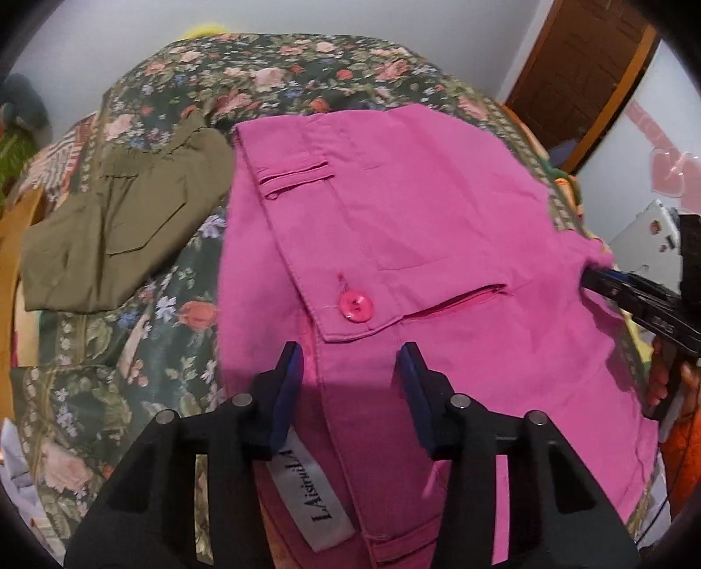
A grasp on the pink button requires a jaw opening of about 18 mm.
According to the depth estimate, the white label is 72 mm from the camera.
